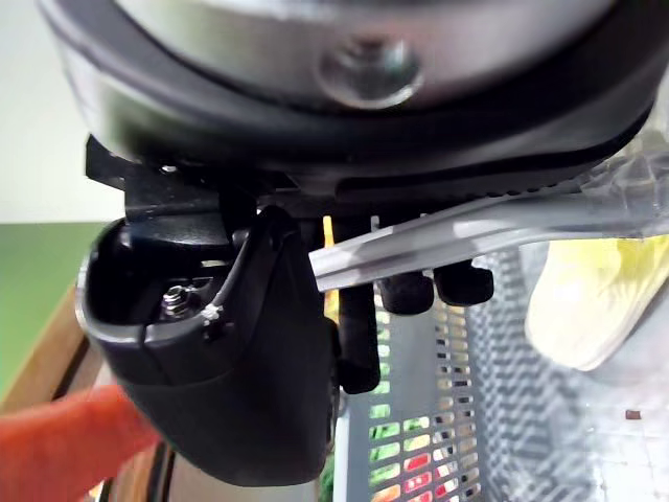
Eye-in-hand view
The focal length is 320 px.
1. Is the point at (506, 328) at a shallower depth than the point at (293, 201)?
nope
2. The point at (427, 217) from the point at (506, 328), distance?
10.8 inches
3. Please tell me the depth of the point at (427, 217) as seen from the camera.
3.6 inches
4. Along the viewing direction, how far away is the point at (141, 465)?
21.7 inches
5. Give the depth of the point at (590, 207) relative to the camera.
3.4 inches
